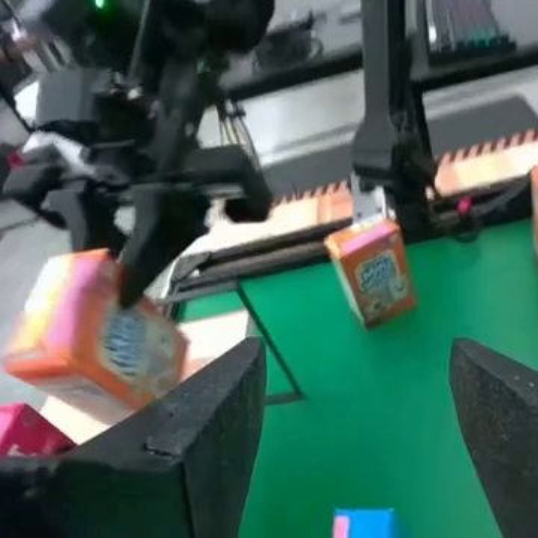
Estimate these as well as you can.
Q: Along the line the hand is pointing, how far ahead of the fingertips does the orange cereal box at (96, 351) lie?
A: 14.2 cm.
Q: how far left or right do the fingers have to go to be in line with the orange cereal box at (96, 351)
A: Left 13.3 cm.
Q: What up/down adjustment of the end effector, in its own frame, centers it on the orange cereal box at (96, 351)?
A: Down 7.8 cm.
